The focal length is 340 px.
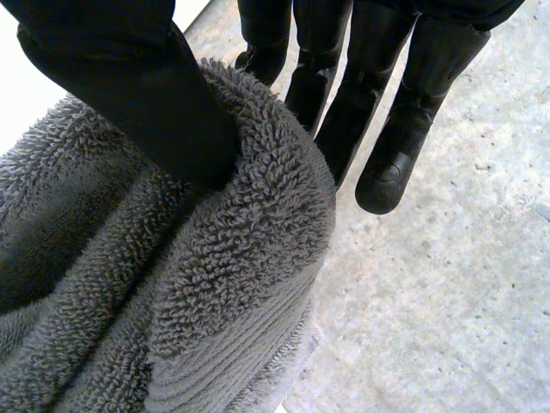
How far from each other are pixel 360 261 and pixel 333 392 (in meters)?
0.243

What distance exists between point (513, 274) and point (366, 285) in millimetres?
235

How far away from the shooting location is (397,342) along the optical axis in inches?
23.22

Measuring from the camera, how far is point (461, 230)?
58.5 cm

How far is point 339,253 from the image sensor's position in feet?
2.139

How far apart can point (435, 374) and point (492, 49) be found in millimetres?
588

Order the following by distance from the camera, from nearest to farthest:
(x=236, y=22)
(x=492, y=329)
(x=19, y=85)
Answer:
(x=492, y=329) < (x=19, y=85) < (x=236, y=22)

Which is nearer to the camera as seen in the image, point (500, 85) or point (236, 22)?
point (500, 85)

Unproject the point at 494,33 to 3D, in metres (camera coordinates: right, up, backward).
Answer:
(0.412, 0.316, -0.621)

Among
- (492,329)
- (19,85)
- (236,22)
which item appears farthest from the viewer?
(236,22)

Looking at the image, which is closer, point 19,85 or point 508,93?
point 508,93

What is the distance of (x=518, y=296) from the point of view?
54.0 centimetres

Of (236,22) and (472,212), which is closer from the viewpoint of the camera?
(472,212)

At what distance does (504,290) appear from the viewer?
548mm

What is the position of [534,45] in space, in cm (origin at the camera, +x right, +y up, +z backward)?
(46.5, 28.0, -59.4)

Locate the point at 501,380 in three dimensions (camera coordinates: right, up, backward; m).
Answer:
(0.362, -0.279, -0.528)

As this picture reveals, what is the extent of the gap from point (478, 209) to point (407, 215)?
11.5 cm

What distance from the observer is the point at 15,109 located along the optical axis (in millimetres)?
718

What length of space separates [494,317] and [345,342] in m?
0.249

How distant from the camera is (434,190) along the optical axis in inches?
24.08

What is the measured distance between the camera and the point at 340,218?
0.662m

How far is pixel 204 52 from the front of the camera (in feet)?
2.801

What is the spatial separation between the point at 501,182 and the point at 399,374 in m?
0.374
